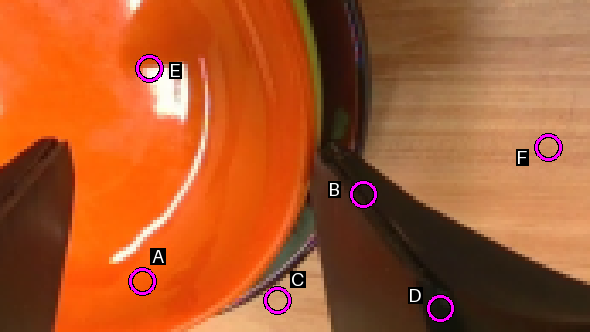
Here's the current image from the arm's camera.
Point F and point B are 80 mm apart.
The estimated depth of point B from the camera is 114 mm.
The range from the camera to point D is 75 mm.
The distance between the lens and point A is 180 mm.
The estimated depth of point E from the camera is 155 mm.
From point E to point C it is 90 mm.
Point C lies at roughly 219 mm from the camera.
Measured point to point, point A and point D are 118 mm apart.
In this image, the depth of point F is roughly 178 mm.
